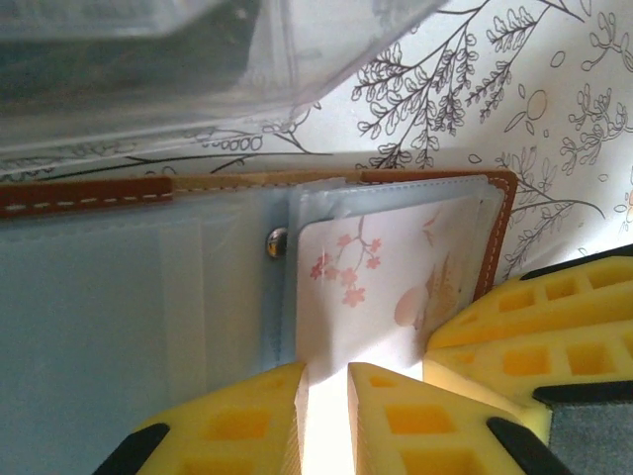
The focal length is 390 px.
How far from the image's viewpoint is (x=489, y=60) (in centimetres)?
10.0

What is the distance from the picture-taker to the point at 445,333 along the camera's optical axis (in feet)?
0.36

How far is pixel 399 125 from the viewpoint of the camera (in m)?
0.09

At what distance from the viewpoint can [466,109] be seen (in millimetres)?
102

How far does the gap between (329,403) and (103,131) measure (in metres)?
0.08

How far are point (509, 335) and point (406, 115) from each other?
0.06m

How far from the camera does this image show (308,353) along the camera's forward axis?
89mm

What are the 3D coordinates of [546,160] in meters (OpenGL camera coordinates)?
(0.076, 0.026, -0.128)

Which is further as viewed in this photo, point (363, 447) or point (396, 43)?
point (396, 43)

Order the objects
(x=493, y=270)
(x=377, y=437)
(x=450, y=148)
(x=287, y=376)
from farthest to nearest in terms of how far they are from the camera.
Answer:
(x=493, y=270), (x=450, y=148), (x=287, y=376), (x=377, y=437)

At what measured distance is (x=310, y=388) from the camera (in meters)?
0.10

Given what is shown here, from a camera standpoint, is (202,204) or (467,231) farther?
(467,231)

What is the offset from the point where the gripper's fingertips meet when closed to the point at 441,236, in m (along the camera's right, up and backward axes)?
(0.030, 0.035, -0.007)

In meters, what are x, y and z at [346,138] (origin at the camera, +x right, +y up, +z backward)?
(0.006, 0.023, -0.088)

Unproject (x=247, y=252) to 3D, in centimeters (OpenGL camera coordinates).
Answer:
(-1.4, -0.3, -7.4)

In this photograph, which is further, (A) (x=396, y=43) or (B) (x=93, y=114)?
(A) (x=396, y=43)

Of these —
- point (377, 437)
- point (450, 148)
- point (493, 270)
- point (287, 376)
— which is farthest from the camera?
point (493, 270)

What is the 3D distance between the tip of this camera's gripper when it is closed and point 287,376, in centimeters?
1.7

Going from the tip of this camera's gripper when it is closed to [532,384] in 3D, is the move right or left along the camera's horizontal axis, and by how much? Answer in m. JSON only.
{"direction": "right", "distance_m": 0.042}

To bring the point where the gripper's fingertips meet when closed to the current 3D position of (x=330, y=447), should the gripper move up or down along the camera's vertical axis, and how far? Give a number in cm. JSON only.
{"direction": "down", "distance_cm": 2.5}

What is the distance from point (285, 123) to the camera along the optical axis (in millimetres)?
79

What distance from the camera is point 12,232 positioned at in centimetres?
5.3

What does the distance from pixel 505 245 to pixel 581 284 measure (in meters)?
0.03

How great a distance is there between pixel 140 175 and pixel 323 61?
42mm

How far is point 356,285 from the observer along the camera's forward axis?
90mm
